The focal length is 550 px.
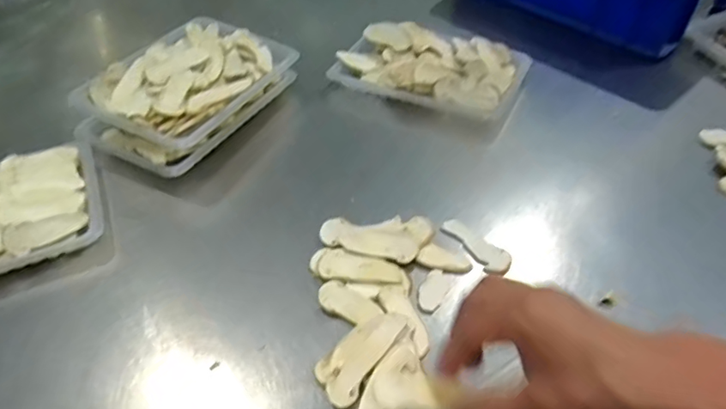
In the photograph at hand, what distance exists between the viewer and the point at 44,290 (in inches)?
17.77

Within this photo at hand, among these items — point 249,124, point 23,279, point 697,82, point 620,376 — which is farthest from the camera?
point 697,82

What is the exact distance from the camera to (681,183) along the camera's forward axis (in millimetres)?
552

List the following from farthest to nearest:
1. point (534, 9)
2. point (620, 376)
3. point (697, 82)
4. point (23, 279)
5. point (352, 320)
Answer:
point (534, 9) → point (697, 82) → point (23, 279) → point (352, 320) → point (620, 376)

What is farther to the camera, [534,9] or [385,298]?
[534,9]

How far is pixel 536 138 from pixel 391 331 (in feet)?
1.074

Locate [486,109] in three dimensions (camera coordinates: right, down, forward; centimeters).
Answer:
(12.9, -9.9, 57.1)

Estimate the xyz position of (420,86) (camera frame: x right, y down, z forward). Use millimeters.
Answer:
(63, -131, 605)

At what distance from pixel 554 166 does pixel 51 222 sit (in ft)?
1.654

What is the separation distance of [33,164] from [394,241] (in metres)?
0.351

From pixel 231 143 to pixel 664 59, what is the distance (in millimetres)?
556

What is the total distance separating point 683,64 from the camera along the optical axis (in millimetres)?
707

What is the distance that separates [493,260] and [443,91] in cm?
21.9

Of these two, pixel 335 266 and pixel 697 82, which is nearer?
pixel 335 266

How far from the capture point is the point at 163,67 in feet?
1.815

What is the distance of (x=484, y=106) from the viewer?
576 mm

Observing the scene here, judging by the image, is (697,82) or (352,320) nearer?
(352,320)

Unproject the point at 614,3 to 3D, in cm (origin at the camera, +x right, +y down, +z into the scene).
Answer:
(31.1, -24.8, 67.4)

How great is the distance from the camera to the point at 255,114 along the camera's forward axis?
2.004 ft

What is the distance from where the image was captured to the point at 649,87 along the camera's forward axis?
0.739 metres

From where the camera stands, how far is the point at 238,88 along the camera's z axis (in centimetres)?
56.5

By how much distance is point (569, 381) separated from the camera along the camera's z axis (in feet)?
0.867

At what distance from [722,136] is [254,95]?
49.9cm
